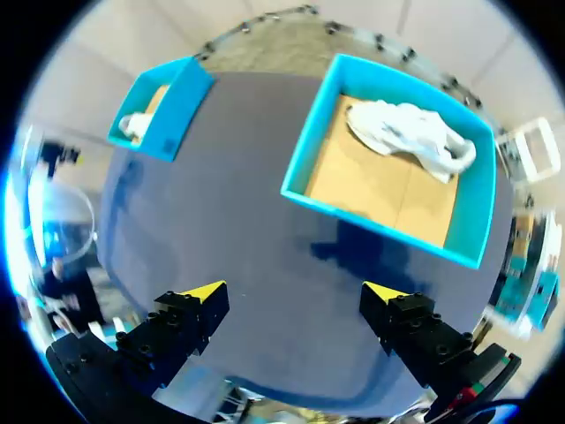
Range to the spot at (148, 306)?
The depth at the spot at (148, 306) is 48.2 cm.
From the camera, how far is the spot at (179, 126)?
The picture puts the spot at (179, 126) at a depth of 42.2 cm.
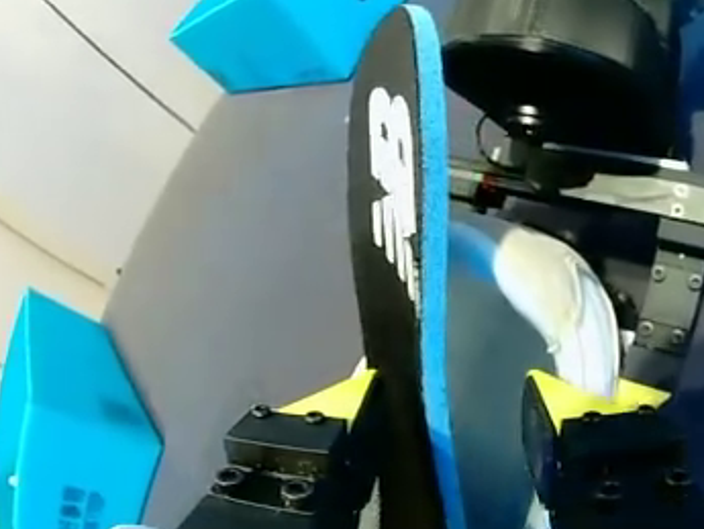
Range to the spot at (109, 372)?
The depth at the spot at (109, 372) is 43.9 cm.
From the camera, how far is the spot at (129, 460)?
The picture puts the spot at (129, 460) at a depth of 34.8 cm.
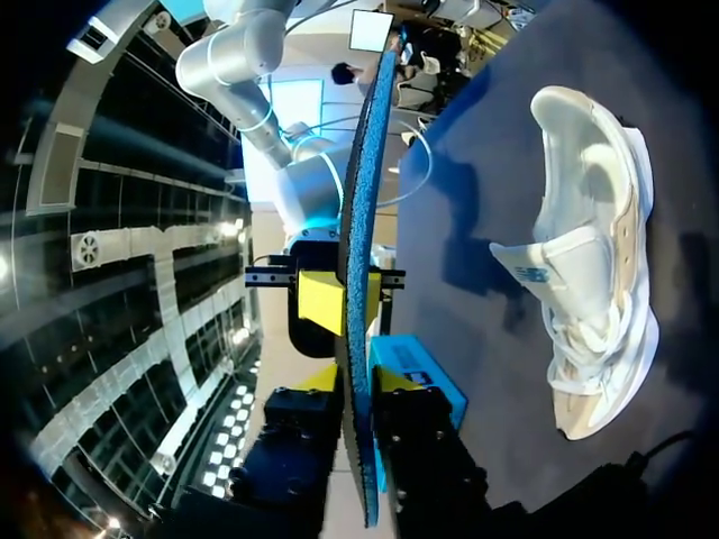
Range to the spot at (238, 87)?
The depth at the spot at (238, 87) is 30.6 cm.
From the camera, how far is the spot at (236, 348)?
The picture puts the spot at (236, 348) at a depth of 612.4 cm.
